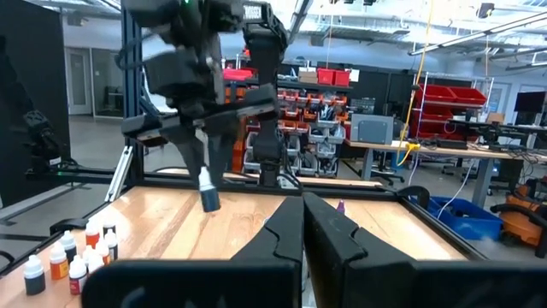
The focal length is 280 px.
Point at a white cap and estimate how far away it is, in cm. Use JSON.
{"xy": [32, 265], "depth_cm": 34.1}
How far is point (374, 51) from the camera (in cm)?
470.8
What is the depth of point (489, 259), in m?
0.47
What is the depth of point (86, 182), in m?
0.74
